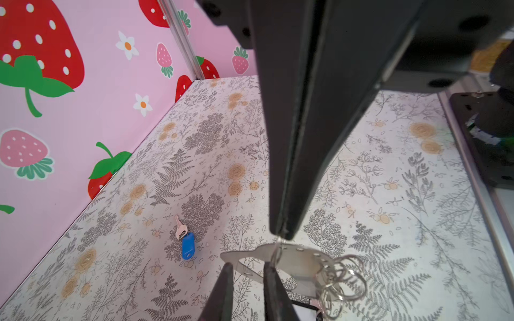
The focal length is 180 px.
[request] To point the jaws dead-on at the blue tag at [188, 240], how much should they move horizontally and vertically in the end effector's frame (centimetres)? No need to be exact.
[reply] 10 cm left, 15 cm down
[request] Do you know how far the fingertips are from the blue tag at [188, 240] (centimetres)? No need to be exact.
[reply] Roughly 25 cm
